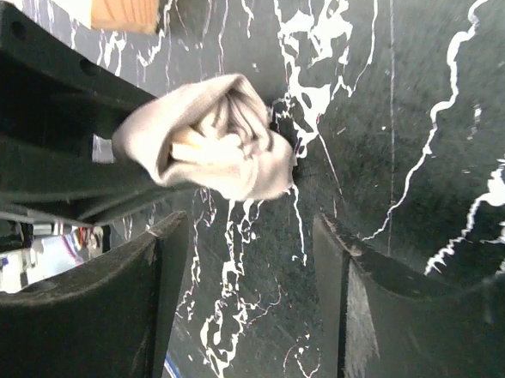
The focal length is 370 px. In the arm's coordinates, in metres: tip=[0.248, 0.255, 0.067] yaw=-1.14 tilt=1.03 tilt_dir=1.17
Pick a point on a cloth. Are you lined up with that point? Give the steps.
Cloth: at (198, 137)
Where the gripper would land if it went straight down: (331, 198)
Gap right in the image ≈ -0.038 m
Gap up in the image ≈ 0.031 m
Image right, in the arm's axes = (cos(yaw), sin(yaw)) = (cos(-1.14), sin(-1.14)) = (0.418, -0.909)
Image up, in the arm's axes = (-sin(yaw), cos(yaw)) = (0.909, 0.418)
Move = gap right · image right + gap up · image up = -0.038 · (0.418, -0.909) + 0.031 · (0.909, 0.418) = (0.012, 0.048) m
Goal = tip + move = (0.248, 0.255) + (0.012, 0.048) = (0.260, 0.303) m
Distance to move = √(0.012² + 0.048²) = 0.049 m
Lined up (within 0.02 m)? 0.049 ≥ 0.02, so no
